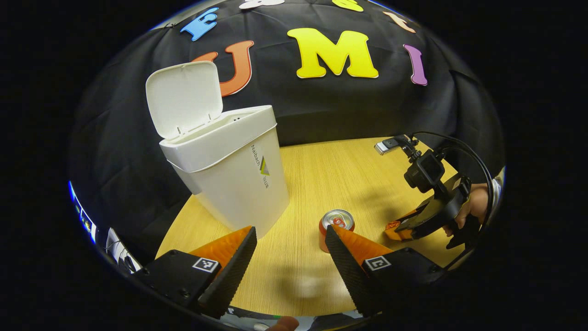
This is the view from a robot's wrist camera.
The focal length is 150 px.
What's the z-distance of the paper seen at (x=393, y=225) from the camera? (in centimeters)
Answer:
Approximately 22.9 cm.
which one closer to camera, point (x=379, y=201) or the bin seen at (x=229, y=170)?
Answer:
That's the bin seen at (x=229, y=170).
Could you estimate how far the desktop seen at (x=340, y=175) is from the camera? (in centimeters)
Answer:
Close to 45.0 cm.
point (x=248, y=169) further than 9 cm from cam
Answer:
Yep.
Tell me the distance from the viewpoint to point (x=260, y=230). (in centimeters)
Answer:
The depth is 28.0 cm.
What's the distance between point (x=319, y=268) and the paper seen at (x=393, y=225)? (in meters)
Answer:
They're about 0.178 m apart.
